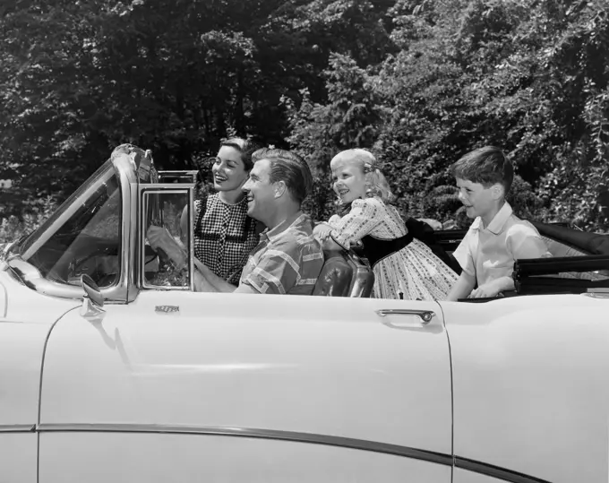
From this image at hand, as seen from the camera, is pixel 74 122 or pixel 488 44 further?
pixel 74 122

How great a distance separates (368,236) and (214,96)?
50.1 ft

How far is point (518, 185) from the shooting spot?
1138 cm

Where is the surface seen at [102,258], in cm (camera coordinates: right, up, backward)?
(-67, -6, -249)

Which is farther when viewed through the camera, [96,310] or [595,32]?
[595,32]

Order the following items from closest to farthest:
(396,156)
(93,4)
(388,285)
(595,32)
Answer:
(388,285) → (595,32) → (396,156) → (93,4)

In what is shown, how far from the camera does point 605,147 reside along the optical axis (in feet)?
31.5

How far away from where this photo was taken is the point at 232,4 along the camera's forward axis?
1739 centimetres

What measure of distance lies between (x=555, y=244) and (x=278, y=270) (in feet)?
4.37

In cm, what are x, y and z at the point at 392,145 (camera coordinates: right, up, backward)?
(148, 160, -1253)

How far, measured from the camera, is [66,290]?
7.75 ft

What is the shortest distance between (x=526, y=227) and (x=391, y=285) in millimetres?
694

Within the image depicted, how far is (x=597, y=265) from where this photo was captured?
247 cm

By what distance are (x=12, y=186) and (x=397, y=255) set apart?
48.7 ft

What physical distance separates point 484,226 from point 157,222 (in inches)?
53.7

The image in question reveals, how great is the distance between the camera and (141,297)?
7.55 feet

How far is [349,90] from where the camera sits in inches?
483

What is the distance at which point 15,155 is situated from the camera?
16328 millimetres

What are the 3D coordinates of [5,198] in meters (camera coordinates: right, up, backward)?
(-6.46, 0.93, -16.19)

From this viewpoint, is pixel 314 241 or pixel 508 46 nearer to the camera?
pixel 314 241

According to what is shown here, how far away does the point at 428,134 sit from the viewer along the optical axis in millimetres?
12859

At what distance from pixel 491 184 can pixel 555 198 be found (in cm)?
867

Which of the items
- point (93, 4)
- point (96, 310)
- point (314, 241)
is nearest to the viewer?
point (96, 310)
